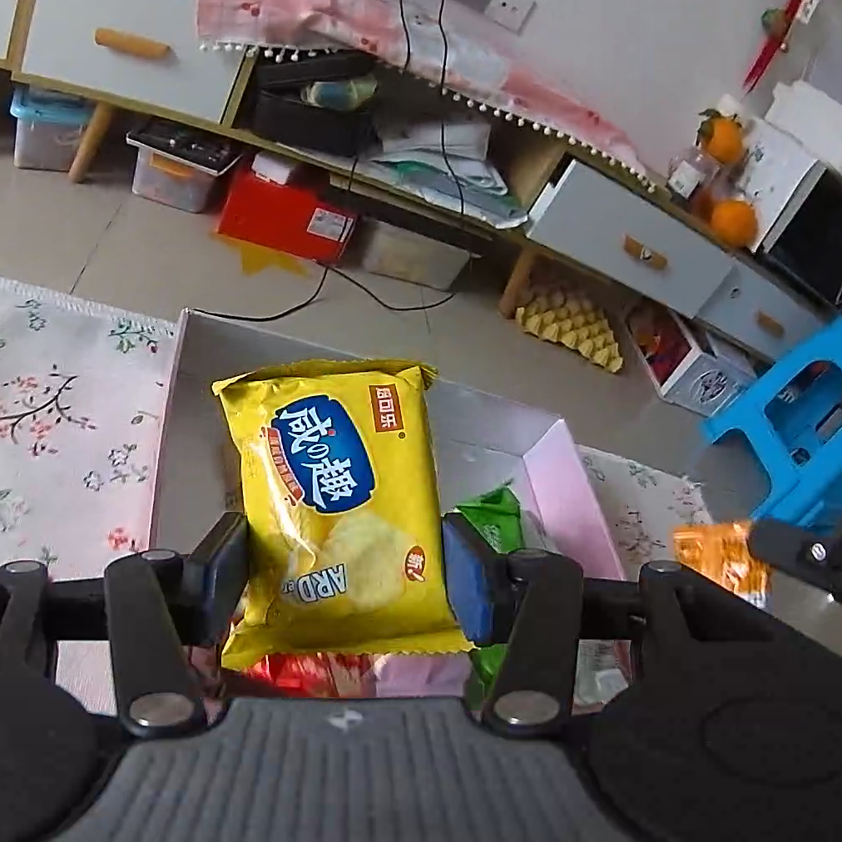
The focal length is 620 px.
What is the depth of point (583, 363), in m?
1.227
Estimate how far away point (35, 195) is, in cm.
91.1
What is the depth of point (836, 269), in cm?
104.9
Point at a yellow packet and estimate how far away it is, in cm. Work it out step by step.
Position in the image: (340, 500)
Edge pixels: (322, 361), (346, 653)
Apparent span = √((346 - 322)² + (653 - 361)²) = 293 px
Physical span ≈ 6.9 cm
Depth = focal length · physical span / apparent span = 620 · 6.9 / 293 = 14.6 cm
